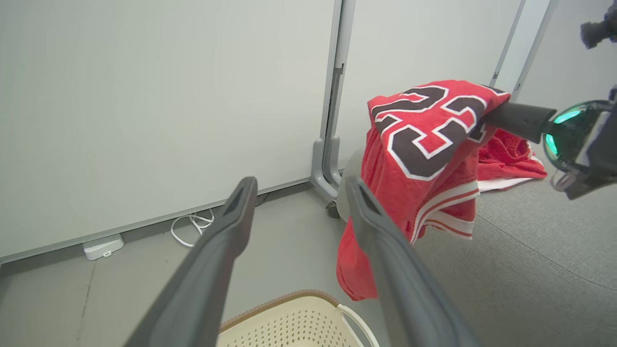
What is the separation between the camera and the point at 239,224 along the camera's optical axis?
0.080m

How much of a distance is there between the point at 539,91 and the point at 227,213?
5.238ft

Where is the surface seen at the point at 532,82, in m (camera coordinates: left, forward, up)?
(-1.119, 1.120, 0.428)

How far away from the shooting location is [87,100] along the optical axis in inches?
18.94

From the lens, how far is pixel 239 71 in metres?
0.618

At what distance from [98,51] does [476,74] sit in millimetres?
1492

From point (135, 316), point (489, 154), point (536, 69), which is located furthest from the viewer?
point (536, 69)

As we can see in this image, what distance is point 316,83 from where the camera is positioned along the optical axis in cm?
75.5

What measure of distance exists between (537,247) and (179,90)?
2.463 feet

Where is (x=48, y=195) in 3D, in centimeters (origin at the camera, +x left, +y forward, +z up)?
(61.1, 51.6, -6.7)

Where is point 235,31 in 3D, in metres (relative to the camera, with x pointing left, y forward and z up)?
(0.180, 0.568, 0.336)

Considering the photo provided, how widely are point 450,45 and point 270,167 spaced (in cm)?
91.4

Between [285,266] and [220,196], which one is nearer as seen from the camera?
[285,266]

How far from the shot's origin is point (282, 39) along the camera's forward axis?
0.636 m

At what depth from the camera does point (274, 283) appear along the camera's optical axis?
610 millimetres

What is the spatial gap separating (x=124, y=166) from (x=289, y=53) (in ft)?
1.742

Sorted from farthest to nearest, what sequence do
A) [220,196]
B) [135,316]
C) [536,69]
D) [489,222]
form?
[536,69], [220,196], [135,316], [489,222]

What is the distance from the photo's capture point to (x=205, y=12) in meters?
0.520

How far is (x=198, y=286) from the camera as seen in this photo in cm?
6.0

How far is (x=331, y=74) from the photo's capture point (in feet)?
2.523

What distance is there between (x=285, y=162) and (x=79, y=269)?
2.141 ft

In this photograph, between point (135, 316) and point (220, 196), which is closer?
point (135, 316)

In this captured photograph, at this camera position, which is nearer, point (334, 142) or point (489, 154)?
point (489, 154)
